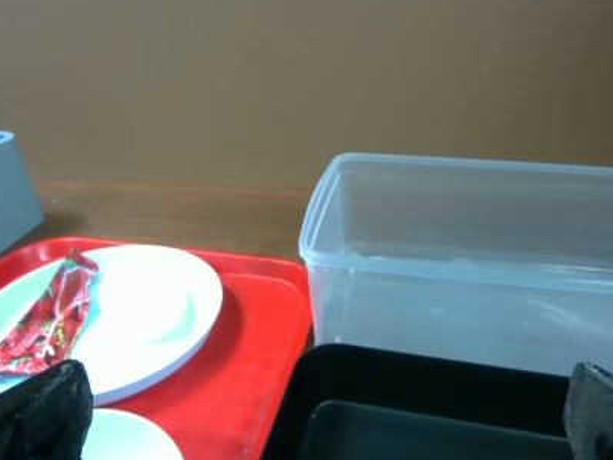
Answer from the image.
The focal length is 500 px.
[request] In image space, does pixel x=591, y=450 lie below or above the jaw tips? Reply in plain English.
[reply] In the photo, pixel x=591, y=450 is below the jaw tips.
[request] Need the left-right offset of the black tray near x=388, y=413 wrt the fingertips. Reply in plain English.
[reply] Centering the tool tip on the black tray near x=388, y=413 calls for a sideways translation of 3.7 cm right.
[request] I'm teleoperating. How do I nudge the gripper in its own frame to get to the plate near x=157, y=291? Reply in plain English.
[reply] The TCP reaches the plate near x=157, y=291 after a tool-frame translation of 14.7 cm left, 17.1 cm down and 27.9 cm forward.
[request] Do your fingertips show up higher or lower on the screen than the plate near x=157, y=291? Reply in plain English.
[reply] In the image, the fingertips appear lower than the plate near x=157, y=291.
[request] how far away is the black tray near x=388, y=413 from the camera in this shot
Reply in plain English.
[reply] Measured from the camera, the black tray near x=388, y=413 is 31.5 cm away.
